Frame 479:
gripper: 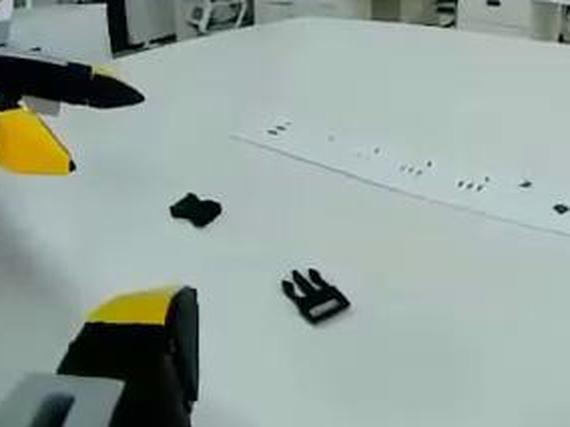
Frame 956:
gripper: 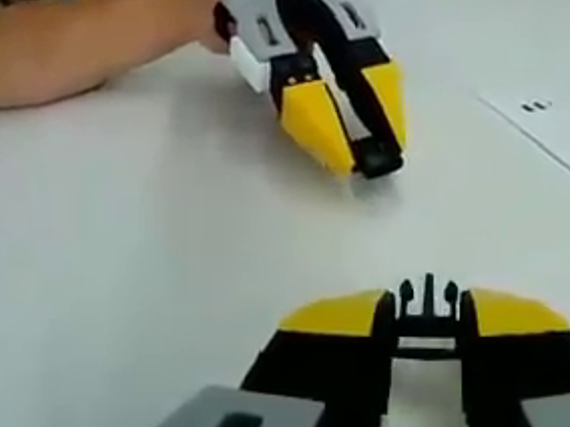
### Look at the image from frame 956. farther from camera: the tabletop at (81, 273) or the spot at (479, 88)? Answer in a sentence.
I think the spot at (479, 88).

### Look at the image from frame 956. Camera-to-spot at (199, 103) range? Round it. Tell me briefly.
Looks like 31 centimeters.

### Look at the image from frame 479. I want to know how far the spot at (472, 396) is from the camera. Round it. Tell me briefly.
Estimated at 13 centimeters.

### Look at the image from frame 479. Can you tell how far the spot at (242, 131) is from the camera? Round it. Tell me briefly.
About 36 centimeters from the camera.

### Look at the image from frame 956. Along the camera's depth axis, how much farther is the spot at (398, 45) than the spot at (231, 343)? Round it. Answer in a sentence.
My estimate is 23 centimeters.

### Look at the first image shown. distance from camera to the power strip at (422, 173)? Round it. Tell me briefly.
27 centimeters, roughly.

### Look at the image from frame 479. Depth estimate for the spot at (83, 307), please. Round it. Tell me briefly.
Roughly 19 centimeters.

